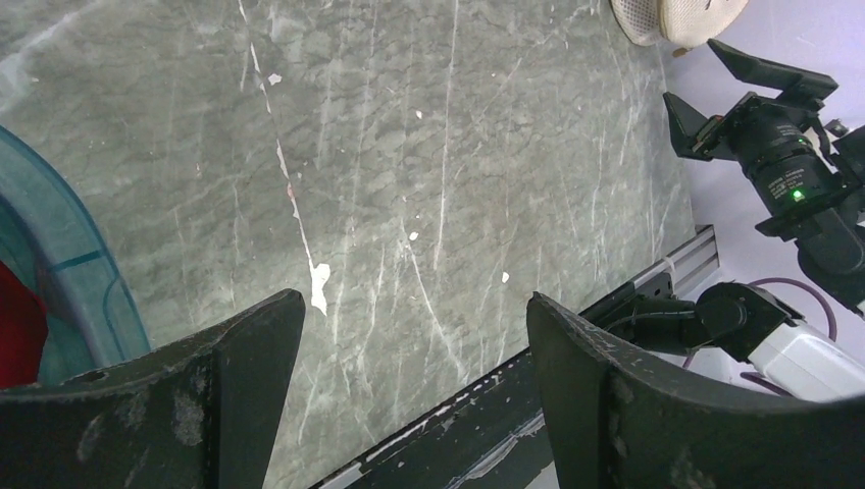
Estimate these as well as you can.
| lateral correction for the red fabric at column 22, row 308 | 5.9 inches left |
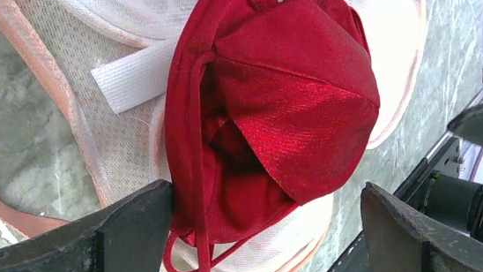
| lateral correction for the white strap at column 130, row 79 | 2.7 inches left |
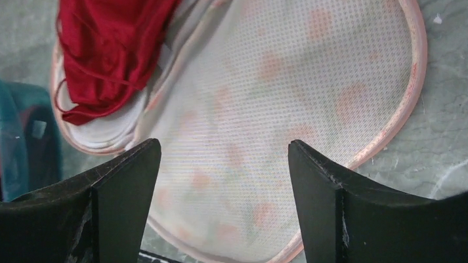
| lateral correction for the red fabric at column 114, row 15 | 4.4 inches left |
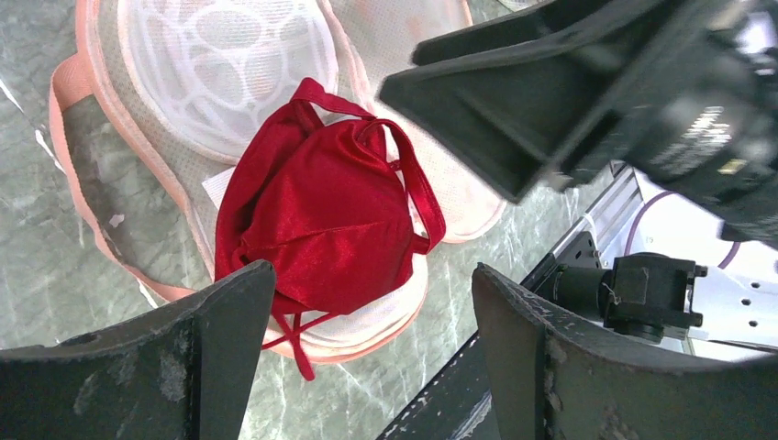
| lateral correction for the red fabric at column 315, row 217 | 1.5 inches left |
